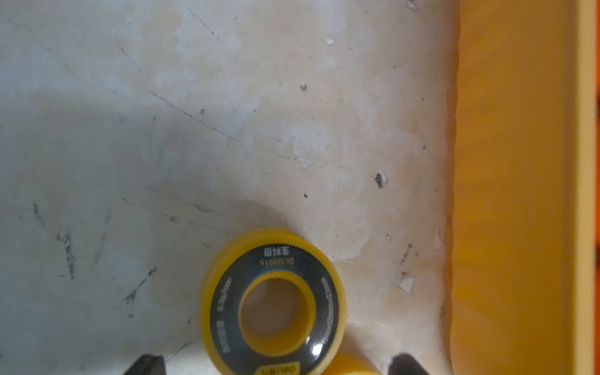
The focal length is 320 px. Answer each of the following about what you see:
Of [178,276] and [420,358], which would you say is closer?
[178,276]

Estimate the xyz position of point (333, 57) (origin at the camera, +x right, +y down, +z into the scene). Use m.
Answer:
(0.014, -0.054, 0.145)

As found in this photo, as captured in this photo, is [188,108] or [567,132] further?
[188,108]

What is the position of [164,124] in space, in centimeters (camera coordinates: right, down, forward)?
(-5.5, -2.4, 12.7)

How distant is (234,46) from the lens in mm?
135

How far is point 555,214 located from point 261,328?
106mm

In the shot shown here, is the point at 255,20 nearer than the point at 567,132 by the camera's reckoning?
No

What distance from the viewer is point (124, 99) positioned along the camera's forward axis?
0.124m

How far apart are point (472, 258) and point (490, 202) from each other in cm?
2.3

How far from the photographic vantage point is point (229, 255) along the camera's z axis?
0.114 meters

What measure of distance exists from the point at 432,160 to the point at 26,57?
0.564 ft

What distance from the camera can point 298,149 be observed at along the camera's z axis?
0.139 m

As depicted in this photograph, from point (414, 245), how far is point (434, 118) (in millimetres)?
56

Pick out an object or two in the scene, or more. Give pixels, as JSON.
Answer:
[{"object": "box", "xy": [515, 196]}]

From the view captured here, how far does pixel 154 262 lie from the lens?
124 mm

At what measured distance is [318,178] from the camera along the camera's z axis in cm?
14.1

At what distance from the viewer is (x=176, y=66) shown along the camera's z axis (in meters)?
0.129

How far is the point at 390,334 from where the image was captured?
146mm
